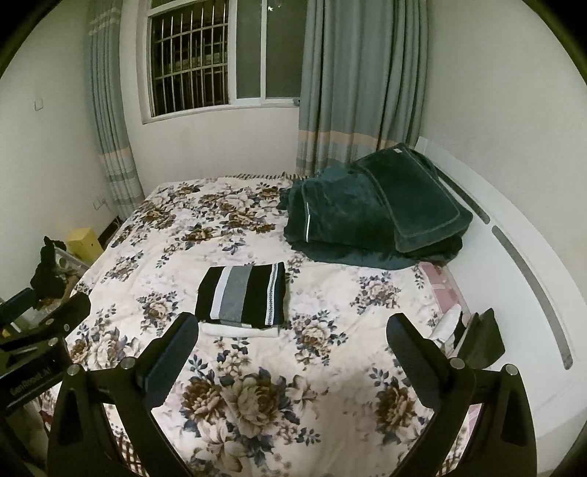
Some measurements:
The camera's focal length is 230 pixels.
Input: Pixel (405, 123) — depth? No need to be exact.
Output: About 4 ft from the camera.
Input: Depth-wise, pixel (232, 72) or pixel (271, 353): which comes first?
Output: Should be pixel (271, 353).
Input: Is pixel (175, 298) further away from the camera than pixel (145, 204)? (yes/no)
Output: no
